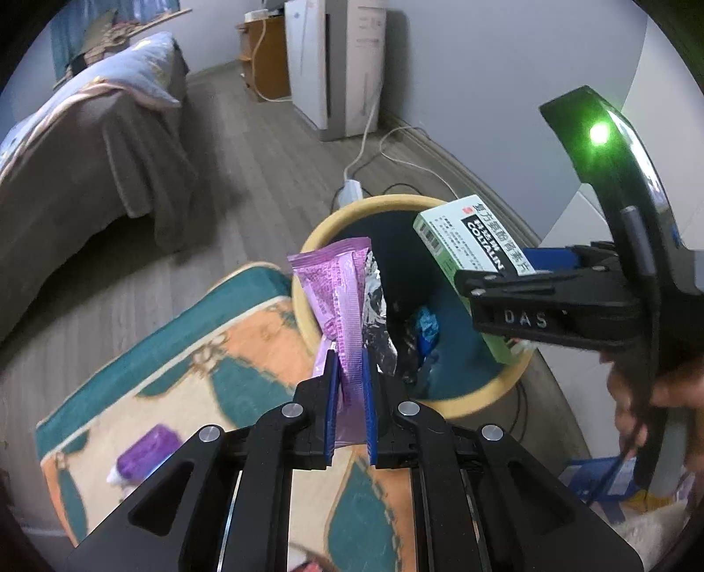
**Question:** Tell me: the surface at (219, 92) or the purple wrapper near (341, 299), which is nearer the camera?
**Answer:** purple wrapper near (341, 299)

**Question:** Would the surface at (504, 213) be more than 1000 mm from the camera in this shot?
**Answer:** no

**Question:** Given the surface at (314, 265) and the surface at (573, 369), return the one closer to the camera.
**Answer:** surface at (314, 265)

**Question:** When you look at this picture and think about how far things are from the camera, which would you say is nearer, the surface at (415, 133) or the surface at (438, 354)?
**Answer:** surface at (438, 354)

**Question:** Find out if the surface at (484, 111) is farther than 280 mm from the camera
**Answer:** yes

